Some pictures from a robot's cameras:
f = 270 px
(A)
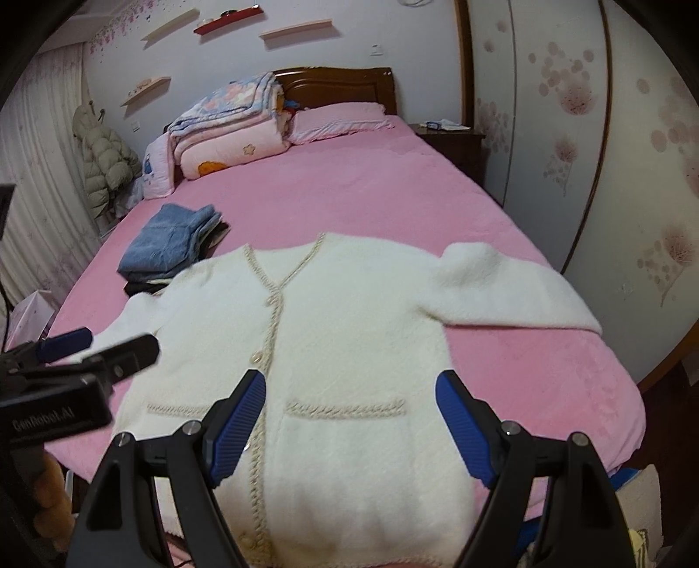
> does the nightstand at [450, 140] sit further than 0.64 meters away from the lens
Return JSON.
{"estimate": true}
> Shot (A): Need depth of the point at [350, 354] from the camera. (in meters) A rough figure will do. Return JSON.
{"estimate_m": 0.36}
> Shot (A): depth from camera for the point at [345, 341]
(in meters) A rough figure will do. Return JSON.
{"estimate_m": 0.38}
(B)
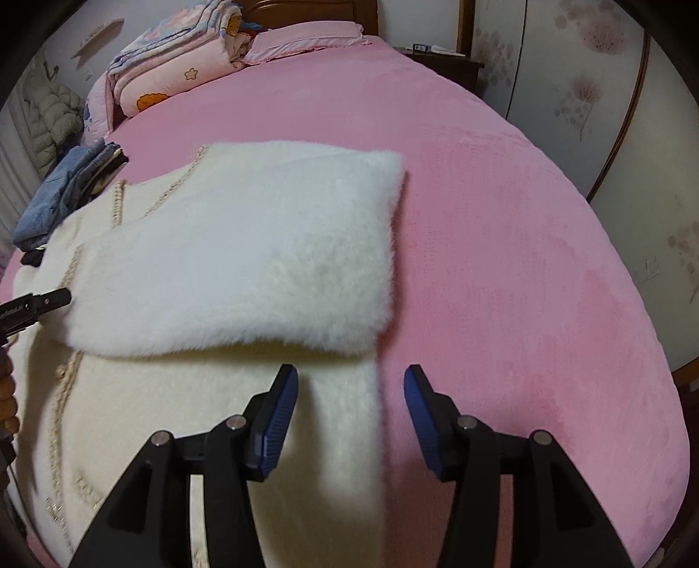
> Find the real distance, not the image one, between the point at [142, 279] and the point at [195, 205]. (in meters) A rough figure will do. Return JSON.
{"estimate_m": 0.09}
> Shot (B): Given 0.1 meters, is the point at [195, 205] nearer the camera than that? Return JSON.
{"estimate": false}
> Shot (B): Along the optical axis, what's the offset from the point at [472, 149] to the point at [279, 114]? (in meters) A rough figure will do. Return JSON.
{"estimate_m": 0.10}
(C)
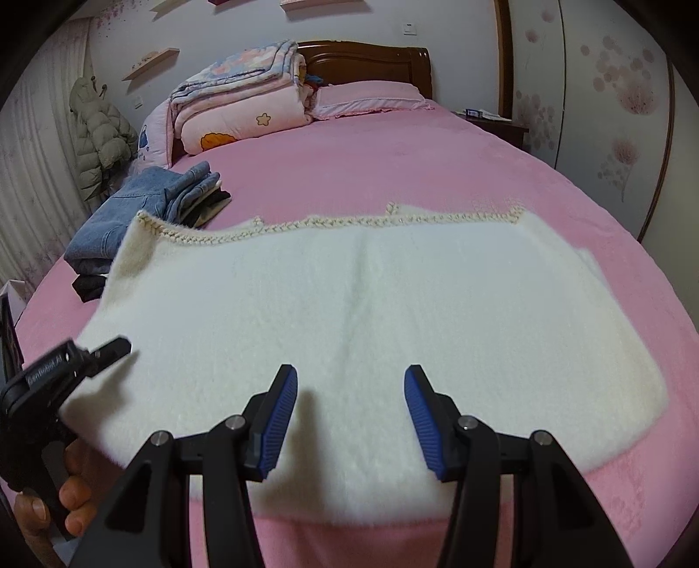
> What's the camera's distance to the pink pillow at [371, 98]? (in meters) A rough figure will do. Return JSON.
{"estimate_m": 1.08}
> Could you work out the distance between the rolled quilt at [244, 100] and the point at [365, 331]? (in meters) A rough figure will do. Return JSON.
{"estimate_m": 1.23}
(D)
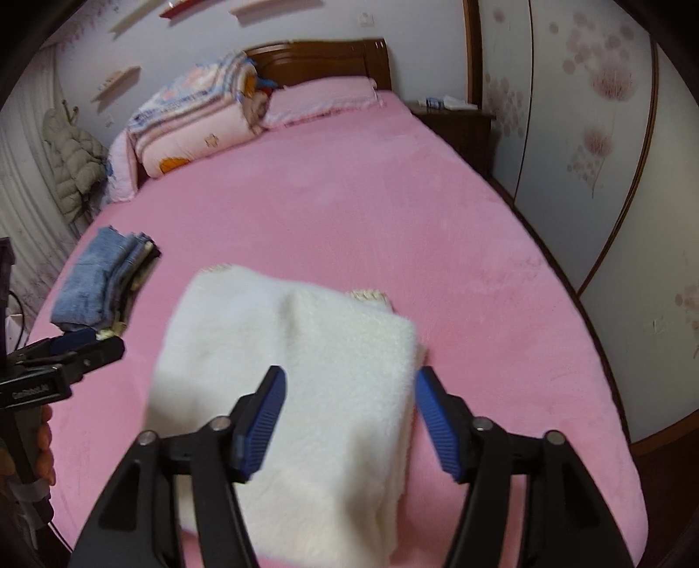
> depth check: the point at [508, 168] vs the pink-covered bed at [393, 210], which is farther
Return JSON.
{"estimate": "point at [508, 168]"}
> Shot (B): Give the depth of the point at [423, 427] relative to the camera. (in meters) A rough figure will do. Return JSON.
{"estimate_m": 0.08}
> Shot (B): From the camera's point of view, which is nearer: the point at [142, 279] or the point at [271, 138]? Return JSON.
{"estimate": "point at [142, 279]"}
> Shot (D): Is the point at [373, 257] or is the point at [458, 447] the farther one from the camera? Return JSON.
{"estimate": "point at [373, 257]"}
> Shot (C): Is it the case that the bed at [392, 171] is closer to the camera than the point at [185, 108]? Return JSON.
{"estimate": true}
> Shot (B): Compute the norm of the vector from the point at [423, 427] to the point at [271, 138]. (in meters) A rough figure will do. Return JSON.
{"estimate_m": 0.36}
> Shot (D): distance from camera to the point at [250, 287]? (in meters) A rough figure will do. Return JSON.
{"estimate_m": 0.31}
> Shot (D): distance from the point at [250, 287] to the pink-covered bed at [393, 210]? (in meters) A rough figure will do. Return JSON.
{"estimate_m": 0.30}
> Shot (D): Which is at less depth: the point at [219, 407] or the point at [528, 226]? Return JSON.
{"estimate": "point at [219, 407]"}
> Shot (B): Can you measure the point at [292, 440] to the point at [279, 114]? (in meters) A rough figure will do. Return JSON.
{"estimate_m": 0.45}
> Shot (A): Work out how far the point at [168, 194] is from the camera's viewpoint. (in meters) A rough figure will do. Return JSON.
{"estimate_m": 1.20}
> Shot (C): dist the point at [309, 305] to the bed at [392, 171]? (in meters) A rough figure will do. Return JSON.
{"estimate_m": 0.37}
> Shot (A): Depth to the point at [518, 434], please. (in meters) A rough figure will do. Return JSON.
{"estimate_m": 0.07}
